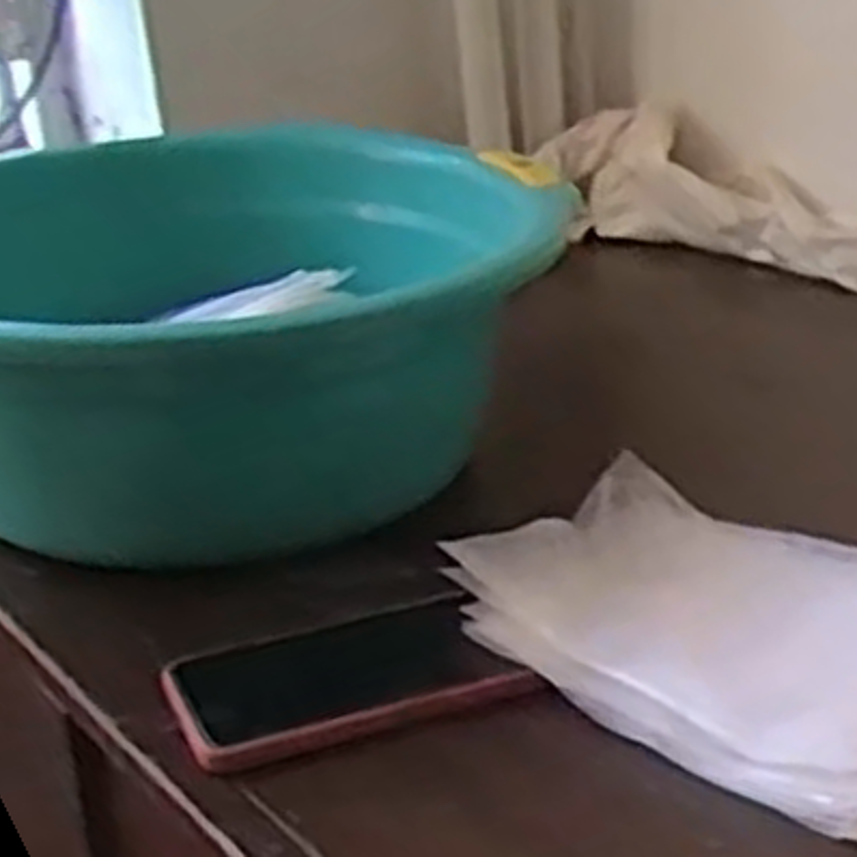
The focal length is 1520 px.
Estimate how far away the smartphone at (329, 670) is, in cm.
63.4
